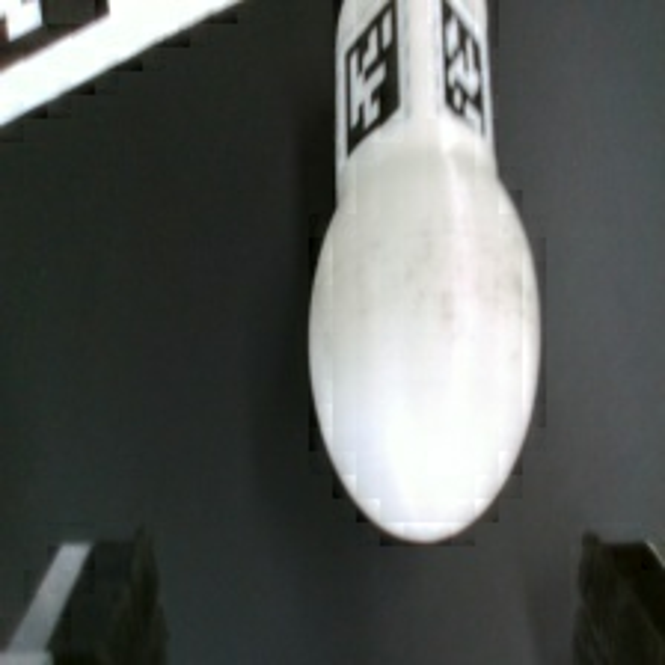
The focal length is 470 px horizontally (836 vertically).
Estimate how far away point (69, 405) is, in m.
0.158
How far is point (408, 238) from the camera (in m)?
0.103
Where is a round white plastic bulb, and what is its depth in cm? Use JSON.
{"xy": [426, 319], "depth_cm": 10.1}
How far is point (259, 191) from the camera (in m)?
0.164
